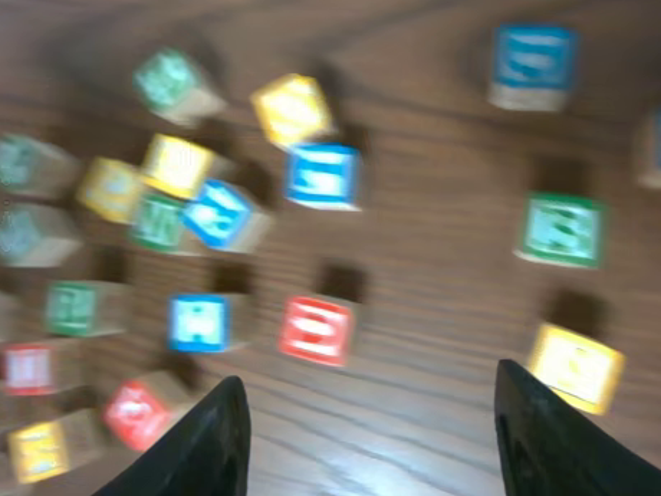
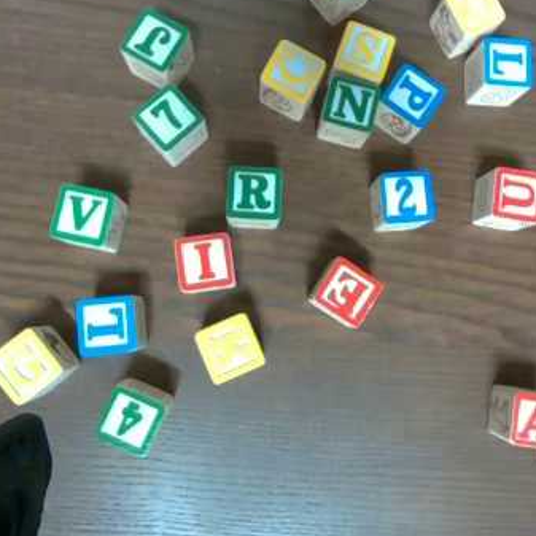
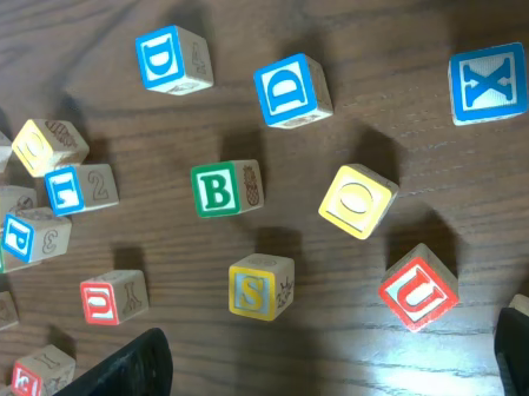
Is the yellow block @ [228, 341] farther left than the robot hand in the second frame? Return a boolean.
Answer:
true
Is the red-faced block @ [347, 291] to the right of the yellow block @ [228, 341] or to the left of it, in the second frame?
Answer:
right
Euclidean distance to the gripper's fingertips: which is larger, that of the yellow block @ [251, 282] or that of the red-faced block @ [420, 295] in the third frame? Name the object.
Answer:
the yellow block
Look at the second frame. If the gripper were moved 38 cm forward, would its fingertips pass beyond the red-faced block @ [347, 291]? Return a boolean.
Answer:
true
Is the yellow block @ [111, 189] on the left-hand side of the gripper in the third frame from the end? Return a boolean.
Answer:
true
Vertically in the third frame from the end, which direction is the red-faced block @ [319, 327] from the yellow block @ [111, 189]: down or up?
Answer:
down
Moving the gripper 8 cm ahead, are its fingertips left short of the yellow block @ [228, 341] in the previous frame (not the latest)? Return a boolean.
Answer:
true
